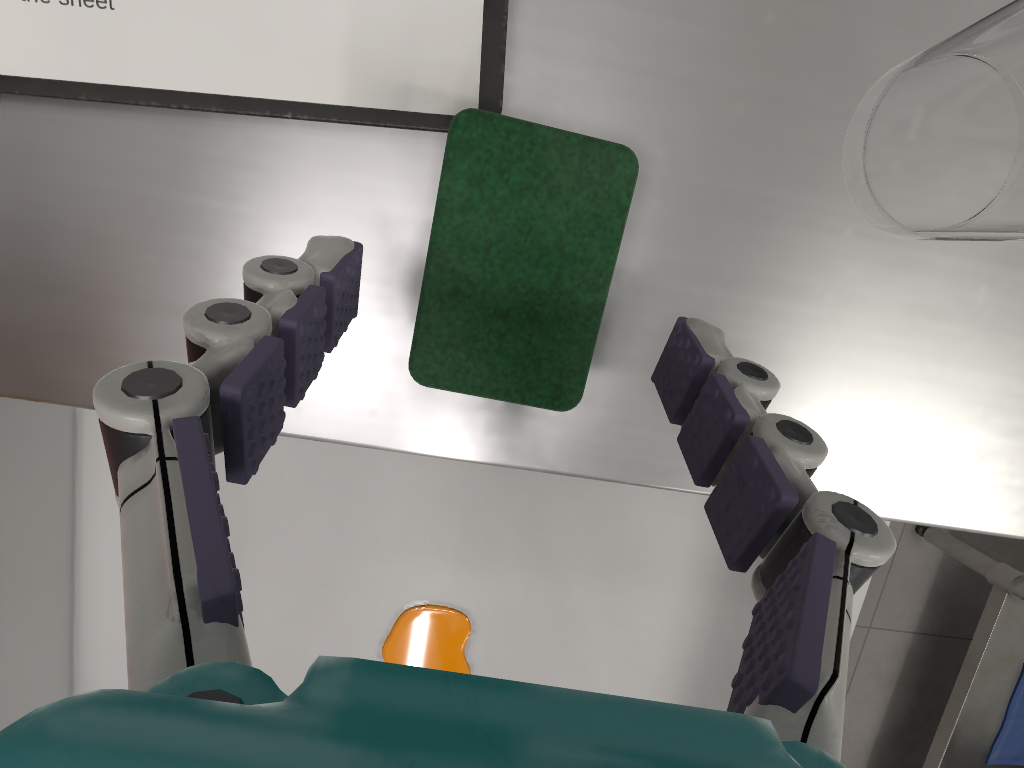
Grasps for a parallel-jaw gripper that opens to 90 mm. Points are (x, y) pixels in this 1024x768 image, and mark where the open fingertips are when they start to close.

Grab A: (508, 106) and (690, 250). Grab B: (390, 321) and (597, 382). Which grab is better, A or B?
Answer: B

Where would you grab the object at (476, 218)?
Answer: [[403, 245], [622, 292]]

